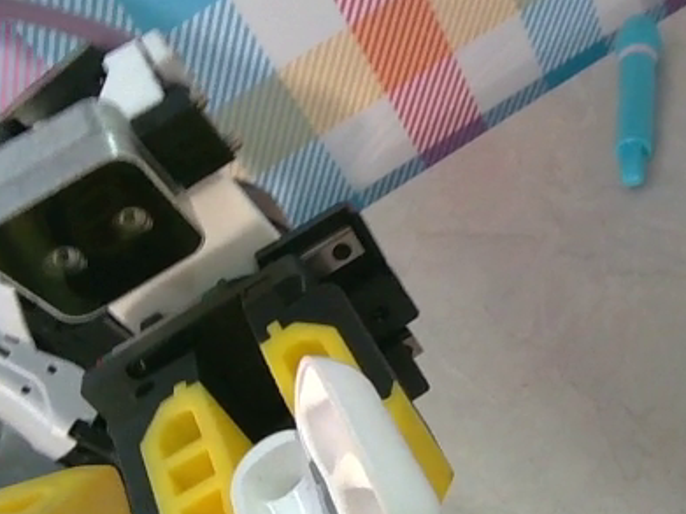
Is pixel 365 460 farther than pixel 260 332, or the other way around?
pixel 260 332

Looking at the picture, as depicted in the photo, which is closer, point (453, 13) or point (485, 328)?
point (485, 328)

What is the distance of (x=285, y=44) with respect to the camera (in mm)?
701

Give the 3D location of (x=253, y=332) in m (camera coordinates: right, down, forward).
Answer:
(-0.025, 0.022, 0.202)

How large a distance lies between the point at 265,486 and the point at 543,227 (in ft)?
1.598

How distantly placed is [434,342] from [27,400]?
0.963 feet

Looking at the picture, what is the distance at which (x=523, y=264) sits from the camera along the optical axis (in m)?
0.573

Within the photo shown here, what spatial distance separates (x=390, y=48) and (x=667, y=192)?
13.07 inches

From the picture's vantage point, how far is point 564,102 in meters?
0.710

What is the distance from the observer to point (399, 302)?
213 millimetres

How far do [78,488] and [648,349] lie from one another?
44.1 cm

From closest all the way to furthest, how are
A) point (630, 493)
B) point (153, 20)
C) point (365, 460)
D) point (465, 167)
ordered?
1. point (365, 460)
2. point (630, 493)
3. point (153, 20)
4. point (465, 167)

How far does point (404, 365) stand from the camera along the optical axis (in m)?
0.213

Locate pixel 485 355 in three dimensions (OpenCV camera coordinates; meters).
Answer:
(0.110, 0.076, 0.527)

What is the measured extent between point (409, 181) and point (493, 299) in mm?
226

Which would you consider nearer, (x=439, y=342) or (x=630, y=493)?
(x=630, y=493)

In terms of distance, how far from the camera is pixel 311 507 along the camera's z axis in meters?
0.143

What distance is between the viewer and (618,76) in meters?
0.695

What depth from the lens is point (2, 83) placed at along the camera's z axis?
65.6cm

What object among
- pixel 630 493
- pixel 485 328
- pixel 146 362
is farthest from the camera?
pixel 485 328

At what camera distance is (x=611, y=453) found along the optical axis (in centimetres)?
41.9

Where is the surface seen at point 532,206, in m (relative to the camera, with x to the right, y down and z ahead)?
(0.175, -0.047, 0.619)

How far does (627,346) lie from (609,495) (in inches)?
4.33
